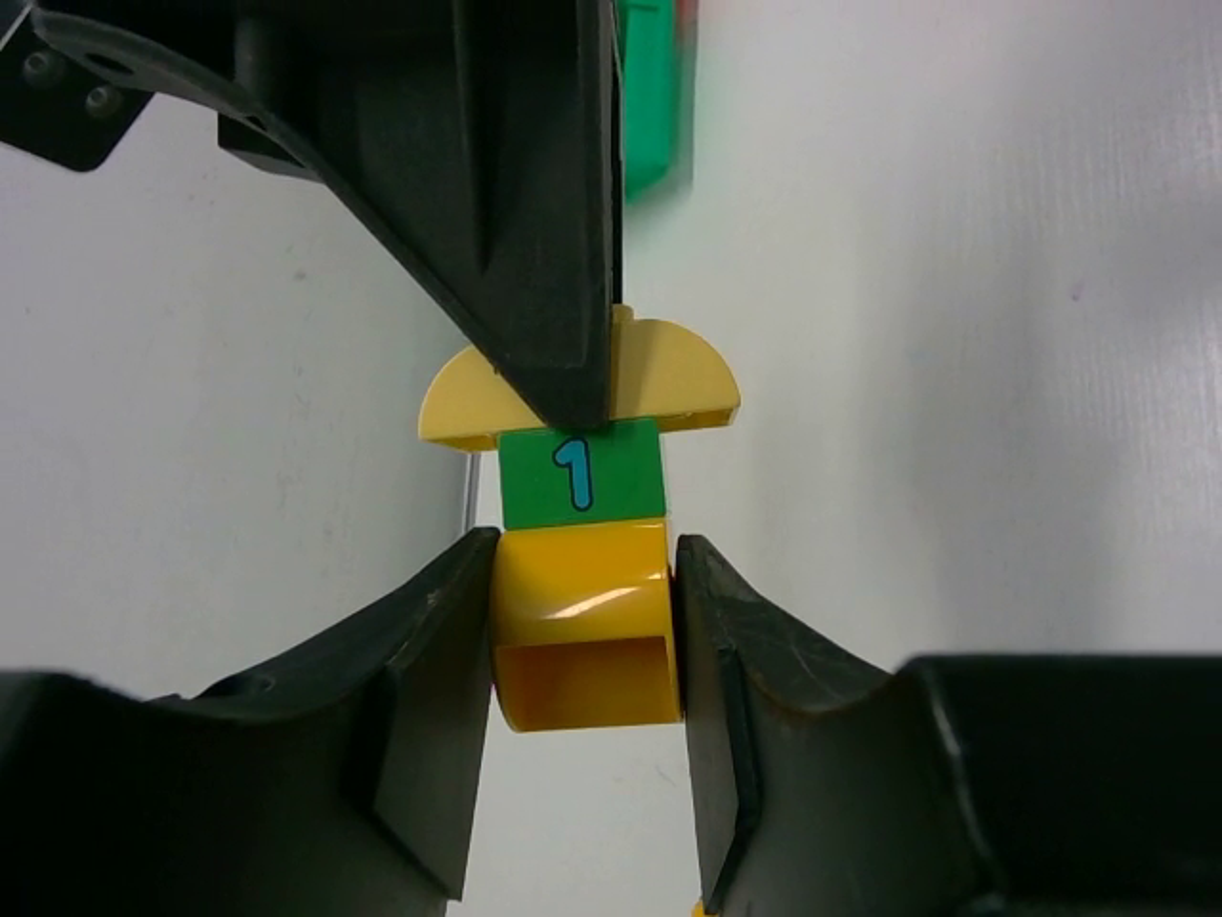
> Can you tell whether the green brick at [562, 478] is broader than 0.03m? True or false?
false
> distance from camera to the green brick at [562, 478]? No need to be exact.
0.14m
